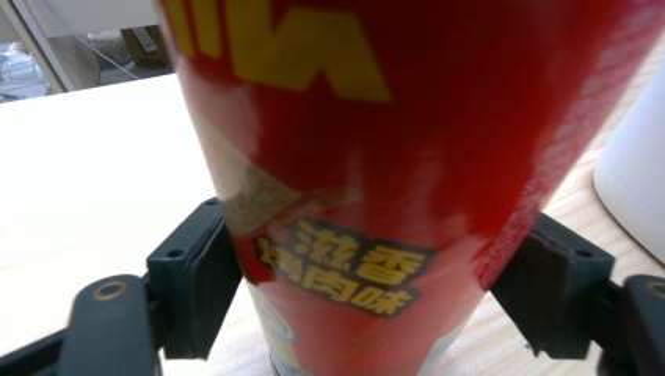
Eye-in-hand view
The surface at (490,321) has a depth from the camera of 15 centimeters.
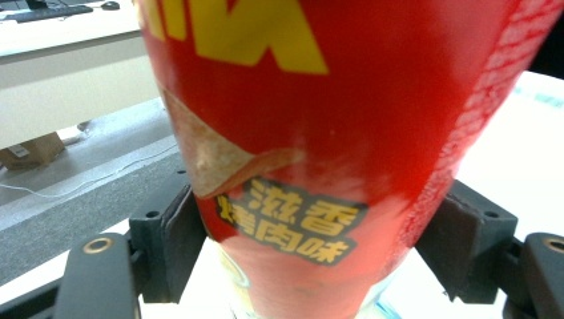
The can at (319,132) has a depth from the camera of 4 centimeters.
